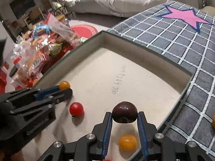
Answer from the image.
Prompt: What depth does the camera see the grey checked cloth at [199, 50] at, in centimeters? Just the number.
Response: 20.2

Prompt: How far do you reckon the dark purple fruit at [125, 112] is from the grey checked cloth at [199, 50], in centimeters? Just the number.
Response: 22.2

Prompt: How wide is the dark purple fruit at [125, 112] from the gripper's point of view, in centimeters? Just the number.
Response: 2.8

